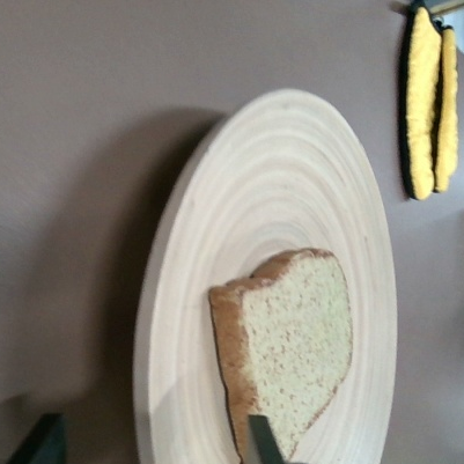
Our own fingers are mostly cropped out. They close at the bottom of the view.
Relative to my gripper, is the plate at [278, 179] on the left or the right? right
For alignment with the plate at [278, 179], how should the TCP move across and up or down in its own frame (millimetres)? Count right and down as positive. 68, -115
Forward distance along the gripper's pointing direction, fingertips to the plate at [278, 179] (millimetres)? 121
